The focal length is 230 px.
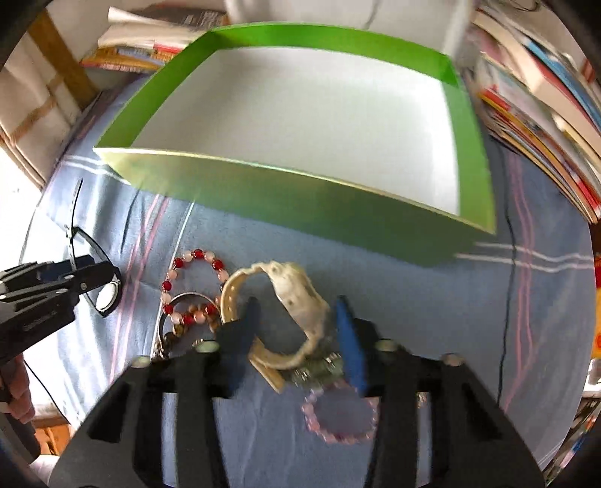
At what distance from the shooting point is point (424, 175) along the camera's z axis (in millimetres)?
170

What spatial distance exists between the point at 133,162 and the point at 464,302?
0.26m

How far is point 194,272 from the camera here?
0.537 feet

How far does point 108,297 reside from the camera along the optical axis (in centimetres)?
15.8

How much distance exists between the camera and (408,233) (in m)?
0.12

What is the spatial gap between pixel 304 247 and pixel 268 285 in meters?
0.04

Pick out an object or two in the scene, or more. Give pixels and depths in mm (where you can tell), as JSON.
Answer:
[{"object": "white watch", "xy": [296, 296], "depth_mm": 114}, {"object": "black cable", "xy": [508, 300]}, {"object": "pink bead bracelet", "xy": [340, 417]}, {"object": "empty green box", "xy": [285, 202], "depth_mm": 126}]

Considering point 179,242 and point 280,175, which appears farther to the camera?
point 179,242

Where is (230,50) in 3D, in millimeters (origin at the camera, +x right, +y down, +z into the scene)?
(-83, -240, 202)

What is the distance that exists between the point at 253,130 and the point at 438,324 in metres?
0.23

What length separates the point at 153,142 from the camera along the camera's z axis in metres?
0.18

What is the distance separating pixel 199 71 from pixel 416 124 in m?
0.25

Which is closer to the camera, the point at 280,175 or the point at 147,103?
the point at 280,175

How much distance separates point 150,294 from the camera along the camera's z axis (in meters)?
0.16

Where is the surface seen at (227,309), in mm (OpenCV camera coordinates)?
(-43, 40, 135)

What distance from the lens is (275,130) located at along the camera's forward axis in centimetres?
19.5

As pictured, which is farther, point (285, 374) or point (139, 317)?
point (139, 317)

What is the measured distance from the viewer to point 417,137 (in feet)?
0.60
